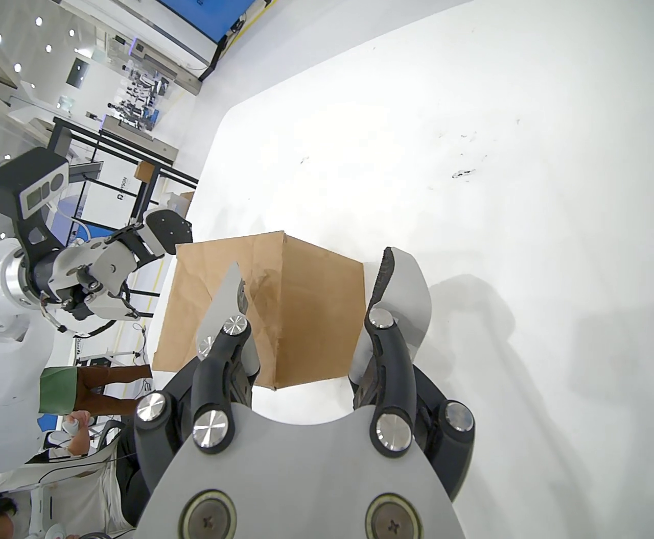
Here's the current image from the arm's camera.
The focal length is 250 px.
Of the spot at (x=136, y=343) and the carton at (x=307, y=331), is the latter farther from the camera?
Nope

Guess how far the spot at (x=67, y=294) is from the lens. (Unit: centimeters) No need to be exact. Use a full sentence.
The camera's distance to the spot at (x=67, y=294) comes out to 21 centimeters.

Measure how far the carton at (x=307, y=331) and the spot at (x=368, y=363) are from each other. (Unit: centimeters) No need to be exact. Use a full sentence.
From the carton at (x=307, y=331) to the spot at (x=368, y=363) it is 5 centimeters.

Less than 20 centimeters between the lens and the spot at (x=365, y=354)?
Yep

Estimate how far from the lens the spot at (x=70, y=402) is. (Unit: centimeters) No need to be exact. Use a full sentence.
The camera sees the spot at (x=70, y=402) at a depth of 154 centimeters.

